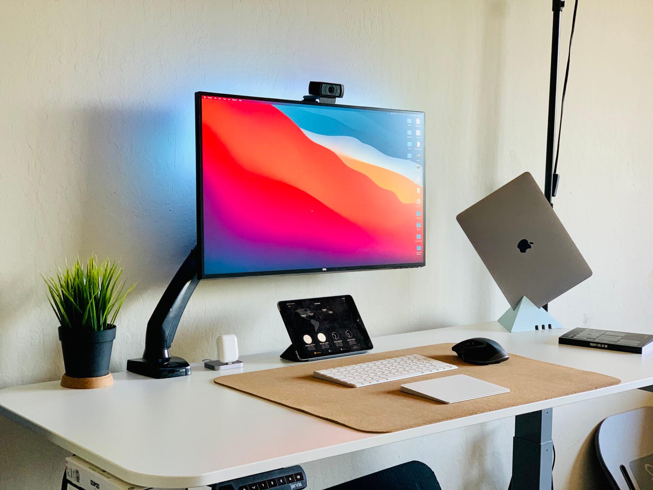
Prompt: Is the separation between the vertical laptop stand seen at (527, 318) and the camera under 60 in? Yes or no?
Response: no

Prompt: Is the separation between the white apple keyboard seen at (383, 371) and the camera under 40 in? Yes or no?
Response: no

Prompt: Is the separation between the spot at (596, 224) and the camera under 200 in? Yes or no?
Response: yes

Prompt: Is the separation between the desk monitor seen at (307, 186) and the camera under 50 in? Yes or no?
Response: no

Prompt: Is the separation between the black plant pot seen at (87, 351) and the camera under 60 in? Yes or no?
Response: no

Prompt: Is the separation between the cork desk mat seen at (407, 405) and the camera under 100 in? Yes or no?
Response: yes

